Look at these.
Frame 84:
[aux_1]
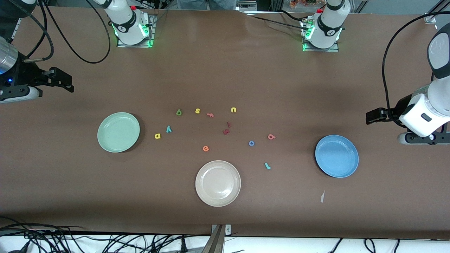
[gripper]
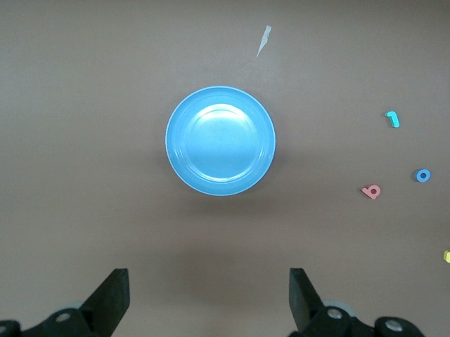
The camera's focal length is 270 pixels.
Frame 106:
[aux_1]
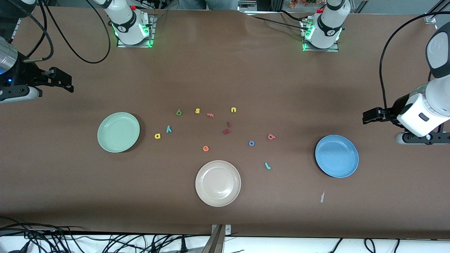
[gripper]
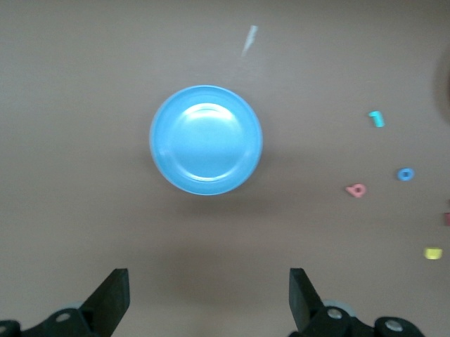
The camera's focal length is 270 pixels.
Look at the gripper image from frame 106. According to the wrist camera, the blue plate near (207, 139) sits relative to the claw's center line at 0.09 meters up.
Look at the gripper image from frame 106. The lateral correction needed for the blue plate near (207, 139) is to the left.
